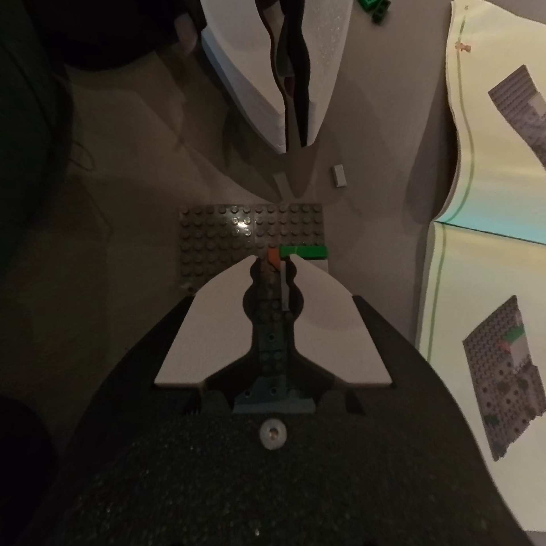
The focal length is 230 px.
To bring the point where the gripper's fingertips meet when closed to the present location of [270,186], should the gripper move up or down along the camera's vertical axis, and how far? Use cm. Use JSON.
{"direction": "up", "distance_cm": 5.2}

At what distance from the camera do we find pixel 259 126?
113mm

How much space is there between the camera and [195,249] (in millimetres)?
149

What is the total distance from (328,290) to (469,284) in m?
0.14

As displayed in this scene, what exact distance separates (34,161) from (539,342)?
1.170 feet

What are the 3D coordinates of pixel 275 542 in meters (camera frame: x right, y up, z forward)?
(0.000, -0.043, 0.037)

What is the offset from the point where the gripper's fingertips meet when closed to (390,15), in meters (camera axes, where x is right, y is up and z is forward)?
(0.092, 0.195, 0.037)

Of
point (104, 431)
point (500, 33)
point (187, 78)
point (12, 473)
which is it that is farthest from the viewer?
point (500, 33)

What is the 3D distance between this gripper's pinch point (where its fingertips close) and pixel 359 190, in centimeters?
8.5

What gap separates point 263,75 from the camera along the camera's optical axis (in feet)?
0.33

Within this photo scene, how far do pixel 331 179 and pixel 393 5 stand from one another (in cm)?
15.5

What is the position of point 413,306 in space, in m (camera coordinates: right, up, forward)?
(0.101, -0.024, 0.164)

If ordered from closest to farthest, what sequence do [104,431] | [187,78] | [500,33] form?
[104,431]
[187,78]
[500,33]

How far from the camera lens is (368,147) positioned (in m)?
0.17

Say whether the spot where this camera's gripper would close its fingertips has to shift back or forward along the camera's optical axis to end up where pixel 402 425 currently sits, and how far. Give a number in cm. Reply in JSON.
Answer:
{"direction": "back", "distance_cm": 9.0}

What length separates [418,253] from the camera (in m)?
0.17

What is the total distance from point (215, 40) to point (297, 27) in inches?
1.38

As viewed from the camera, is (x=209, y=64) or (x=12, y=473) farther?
(x=209, y=64)

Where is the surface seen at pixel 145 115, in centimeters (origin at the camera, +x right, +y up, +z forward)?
(-8.7, 10.9, 15.7)

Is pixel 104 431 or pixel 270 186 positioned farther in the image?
pixel 270 186

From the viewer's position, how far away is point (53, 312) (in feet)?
0.47

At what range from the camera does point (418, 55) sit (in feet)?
0.59

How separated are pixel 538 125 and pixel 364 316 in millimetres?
224

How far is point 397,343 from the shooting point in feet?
0.24

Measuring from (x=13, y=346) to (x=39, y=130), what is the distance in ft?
0.43

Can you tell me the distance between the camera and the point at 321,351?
7.2 cm

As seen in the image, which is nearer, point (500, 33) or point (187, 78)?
point (187, 78)
